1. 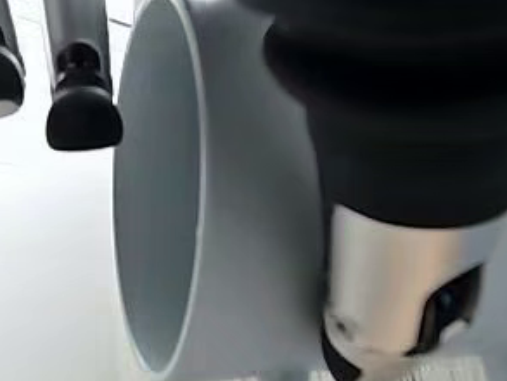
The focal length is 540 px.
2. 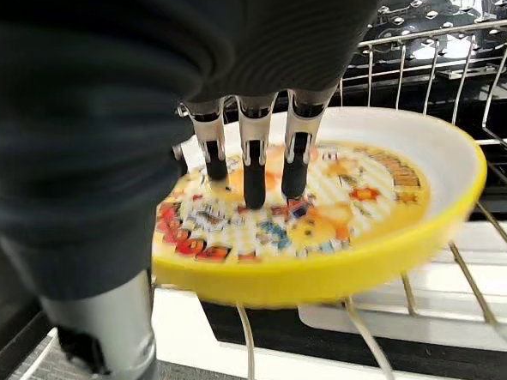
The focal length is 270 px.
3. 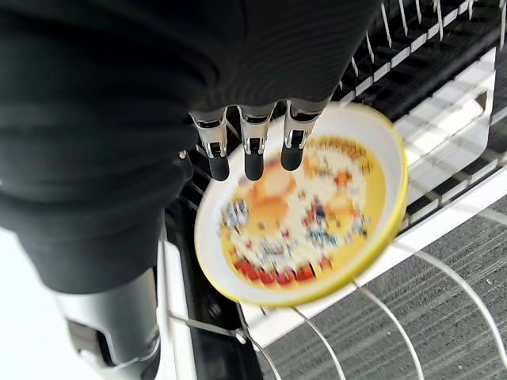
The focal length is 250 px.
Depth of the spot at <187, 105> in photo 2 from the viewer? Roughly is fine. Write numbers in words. one hundred thirty-three millimetres
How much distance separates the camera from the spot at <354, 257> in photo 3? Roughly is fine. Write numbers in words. one hundred seventy-seven millimetres
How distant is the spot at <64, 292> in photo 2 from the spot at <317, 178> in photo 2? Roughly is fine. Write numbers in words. one hundred seventy millimetres
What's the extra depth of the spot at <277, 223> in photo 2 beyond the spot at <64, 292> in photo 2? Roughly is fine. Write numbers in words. one hundred fourteen millimetres
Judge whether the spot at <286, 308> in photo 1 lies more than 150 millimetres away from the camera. nope
